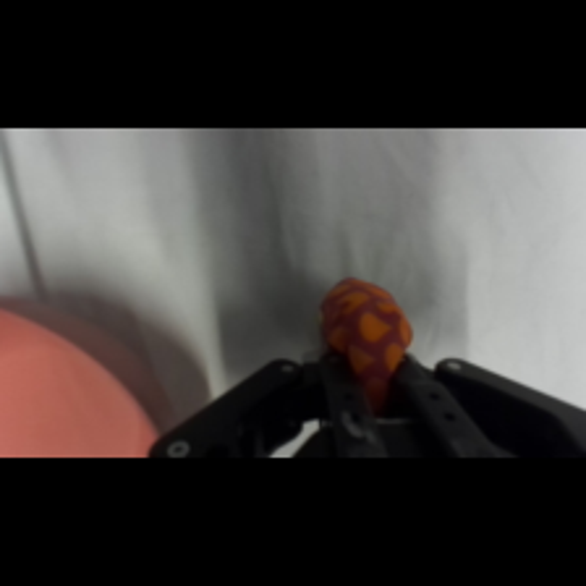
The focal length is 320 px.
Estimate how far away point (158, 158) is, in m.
0.15
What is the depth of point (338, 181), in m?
0.16
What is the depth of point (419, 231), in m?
0.16
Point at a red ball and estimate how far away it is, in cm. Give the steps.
Position in the image: (367, 333)
Endpoints: (343, 357), (402, 314)
Apparent size = √((402 - 343)² + (357 - 314)²) = 73 px
Physical size ≈ 2.8 cm
Distance = focal length · physical size / apparent size = 320 · 2.8 / 73 = 12.3 cm
